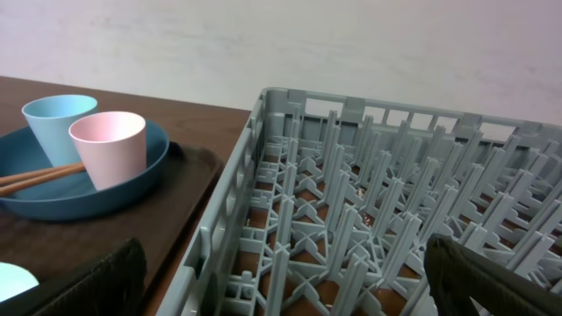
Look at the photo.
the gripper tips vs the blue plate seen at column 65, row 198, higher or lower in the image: lower
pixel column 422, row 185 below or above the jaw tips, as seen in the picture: above
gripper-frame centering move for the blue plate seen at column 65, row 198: left: 20.2 centimetres; down: 7.6 centimetres
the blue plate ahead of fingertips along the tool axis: 15.3 centimetres
